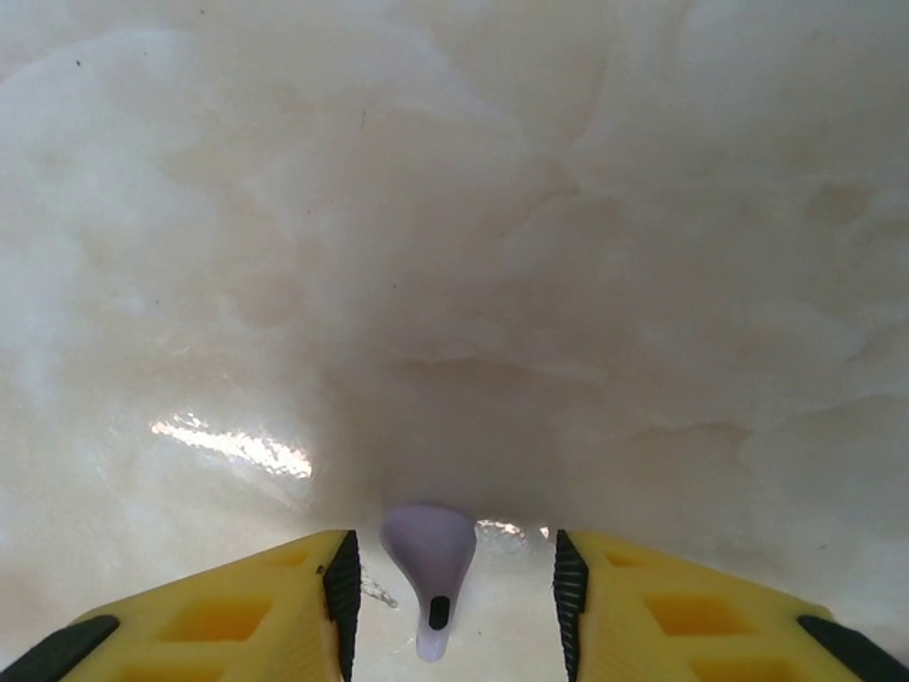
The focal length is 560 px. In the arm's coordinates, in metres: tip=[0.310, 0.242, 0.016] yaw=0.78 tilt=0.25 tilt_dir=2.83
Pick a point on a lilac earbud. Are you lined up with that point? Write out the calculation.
Lilac earbud: at (431, 540)
Spot straight below the gripper: (458, 558)
Gap right in the picture ≈ -0.004 m
Gap up in the picture ≈ 0.003 m
Picture right, in the arm's axes = (cos(yaw), sin(yaw)) = (cos(0.78), sin(0.78)) = (0.711, 0.703)
Picture up, in the arm's axes = (-sin(yaw), cos(yaw)) = (-0.703, 0.711)
Move = gap right × picture right + gap up × picture up = -0.004 × (0.711, 0.703) + 0.003 × (-0.703, 0.711) = (-0.005, -0.001) m
Target = tip + move = (0.310, 0.242) + (-0.005, -0.001) = (0.305, 0.241) m
Distance to move = √((-0.005)² + (-0.001)²) = 0.005 m
Lined up (within 0.02 m)? 0.005 < 0.02, so yes
